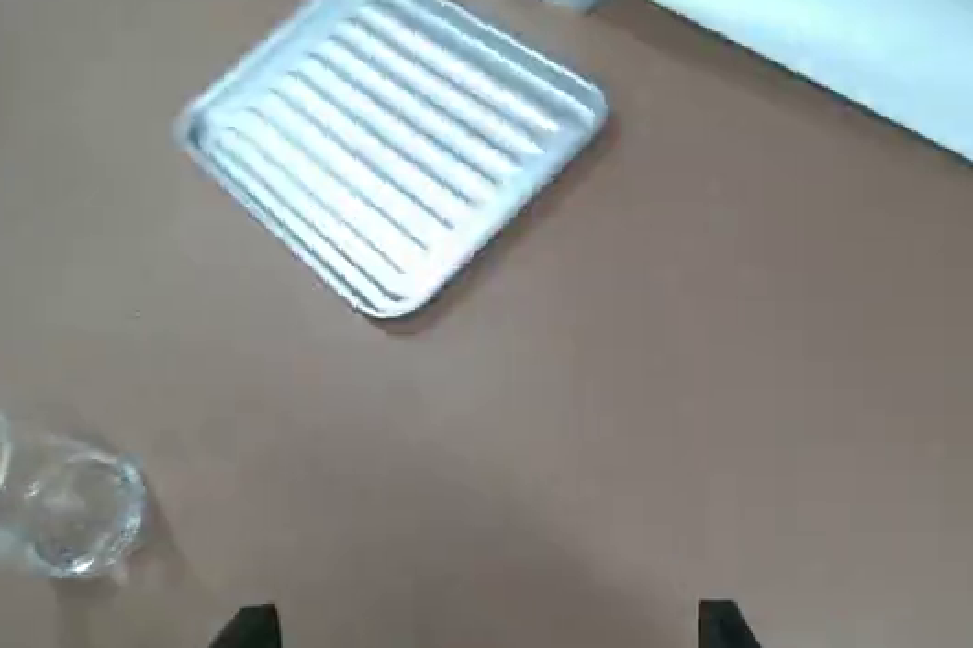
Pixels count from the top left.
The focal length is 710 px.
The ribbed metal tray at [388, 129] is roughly 19.9 centimetres across.
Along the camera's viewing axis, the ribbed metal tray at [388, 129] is 47.1 centimetres out.
